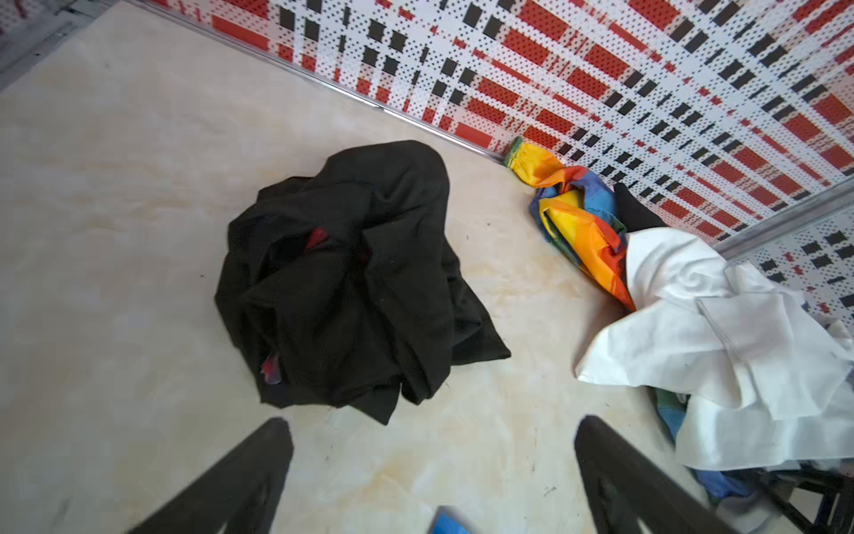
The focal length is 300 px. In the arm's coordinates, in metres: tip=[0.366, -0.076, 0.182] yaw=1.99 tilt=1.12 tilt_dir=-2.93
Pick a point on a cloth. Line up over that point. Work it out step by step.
Cloth: pixel (351, 299)
Spot straight below the gripper: (338, 469)
Gap right in the image ≈ -0.018 m (as if seen from straight overhead; perspective puts the point's pixel right of the landing spot)
Gap up in the image ≈ 0.095 m
Image right, in the arm's axes = (cos(yaw), sin(yaw)) = (cos(1.99), sin(1.99)) = (-0.407, 0.913)
Image up, in the arm's axes = (-sin(yaw), cos(yaw)) = (-0.913, -0.407)
Move = gap right × image right + gap up × image up = -0.018 × (-0.407, 0.913) + 0.095 × (-0.913, -0.407) = (-0.079, -0.055) m
New position = tip + move = (0.366, -0.076) + (-0.079, -0.055) = (0.287, -0.131) m
Distance to move = √((-0.079)² + (-0.055)²) = 0.096 m
Lined up before moving (within 0.02 m)? 0.096 ≥ 0.02, so no
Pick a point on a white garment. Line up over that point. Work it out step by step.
White garment: pixel (722, 338)
Spot straight below the gripper: (338, 469)
Gap right in the image ≈ 0.389 m
Gap up in the image ≈ 0.116 m
Image right, in the arm's axes = (cos(yaw), sin(yaw)) = (cos(1.99), sin(1.99)) = (-0.407, 0.913)
Image up, in the arm's axes = (-sin(yaw), cos(yaw)) = (-0.913, -0.407)
Move = gap right × image right + gap up × image up = 0.389 × (-0.407, 0.913) + 0.116 × (-0.913, -0.407) = (-0.264, 0.308) m
New position = tip + move = (0.366, -0.076) + (-0.264, 0.308) = (0.102, 0.232) m
Distance to move = √((-0.264)² + 0.308²) = 0.406 m
Lined up before moving (within 0.02 m)? 0.406 ≥ 0.02, so no
